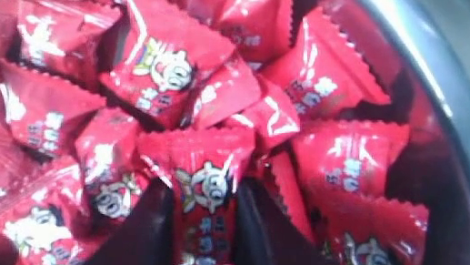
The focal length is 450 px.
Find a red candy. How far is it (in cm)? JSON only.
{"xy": [341, 155], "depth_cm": 11.8}
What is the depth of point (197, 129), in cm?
11.8
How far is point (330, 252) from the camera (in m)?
0.125
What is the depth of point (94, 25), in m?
0.121
